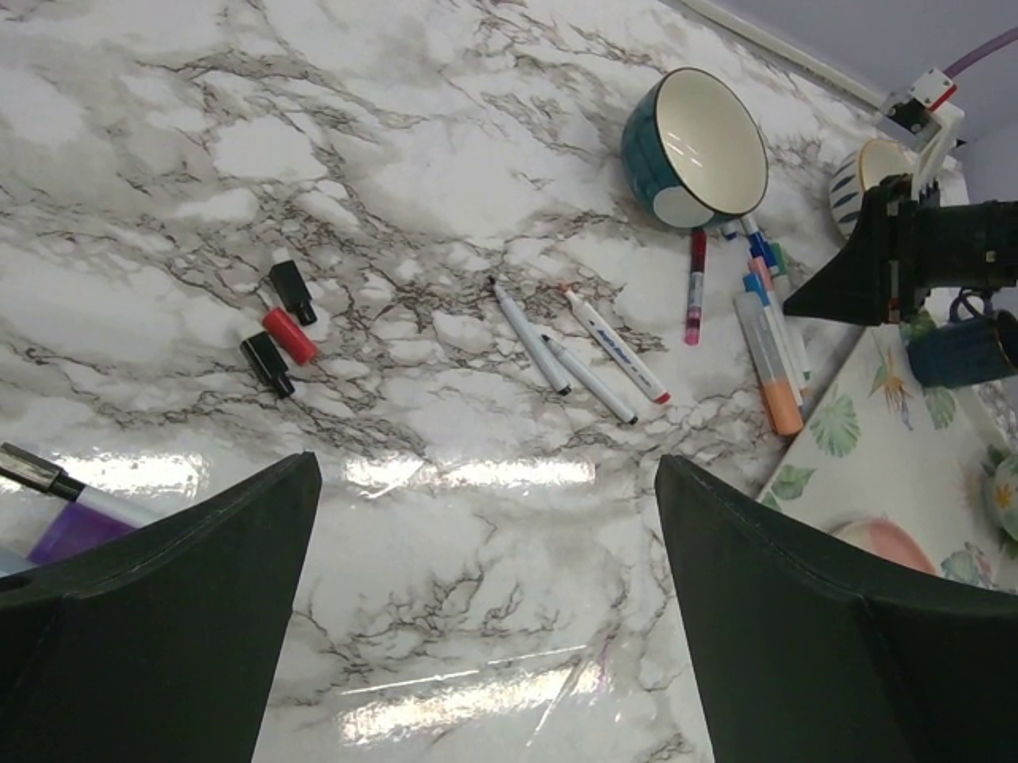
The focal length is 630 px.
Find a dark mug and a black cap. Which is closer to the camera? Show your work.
Dark mug: pixel (974, 350), depth ≈ 56.9 cm
Black cap: pixel (283, 274), depth ≈ 31.8 cm
Depths: 31.8 < 56.9
Closer: black cap
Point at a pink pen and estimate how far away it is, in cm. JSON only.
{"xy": [697, 258], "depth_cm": 49.0}
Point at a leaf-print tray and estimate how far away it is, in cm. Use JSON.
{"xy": [899, 452], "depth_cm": 57.5}
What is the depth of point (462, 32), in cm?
42.7
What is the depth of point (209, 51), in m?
0.334
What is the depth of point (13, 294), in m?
0.269
